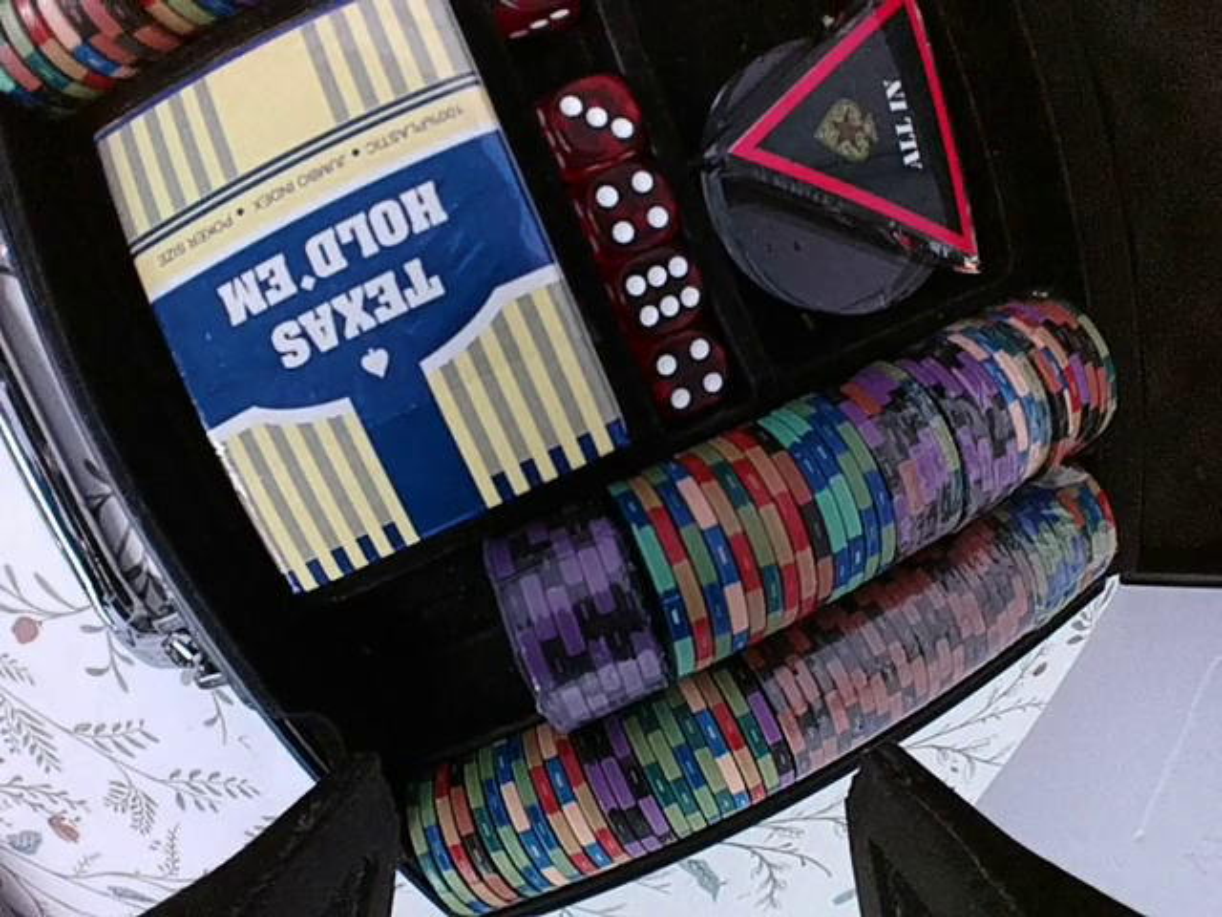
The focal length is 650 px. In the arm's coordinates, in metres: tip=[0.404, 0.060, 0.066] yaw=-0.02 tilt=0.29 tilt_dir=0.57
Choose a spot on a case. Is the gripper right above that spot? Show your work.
Case: pixel (1083, 100)
Going straight down, the gripper lands at: (598, 727)
Error right in the picture ≈ 0.112 m
Error up in the picture ≈ 0.120 m
Picture right, in the arm's axes = (cos(yaw), sin(yaw)) = (cos(-0.02), sin(-0.02)) = (1.000, -0.020)
Picture up, in the arm's axes = (-sin(yaw), cos(yaw)) = (0.020, 1.000)
Move = error right * picture right + error up * picture up = 0.112 * (1.000, -0.020) + 0.120 * (0.020, 1.000) = (0.114, 0.118) m
Goal = tip + move = (0.404, 0.060) + (0.114, 0.118) = (0.518, 0.178) m
Length of the move = sqrt(0.114^2 + 0.118^2) = 0.164 m
Lined up (within 0.02 m)? 0.164 >= 0.02, so no
